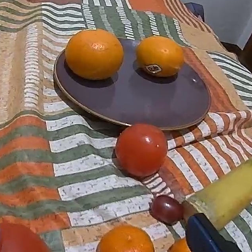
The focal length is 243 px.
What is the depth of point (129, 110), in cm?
25.9
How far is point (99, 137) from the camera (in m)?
0.237
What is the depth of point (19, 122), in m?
0.217
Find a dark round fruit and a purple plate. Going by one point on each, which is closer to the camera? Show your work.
Dark round fruit: at (166, 209), depth ≈ 17.9 cm
Purple plate: at (132, 103), depth ≈ 27.1 cm
Comparison: 17.9 < 27.1
Closer to the camera: dark round fruit
